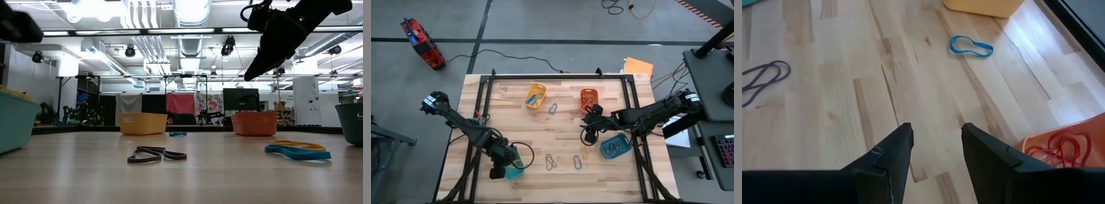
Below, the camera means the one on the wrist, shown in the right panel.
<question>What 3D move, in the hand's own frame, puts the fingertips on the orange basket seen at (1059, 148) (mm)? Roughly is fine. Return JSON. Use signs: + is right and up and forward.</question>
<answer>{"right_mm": 160, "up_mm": -80, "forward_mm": 96}</answer>
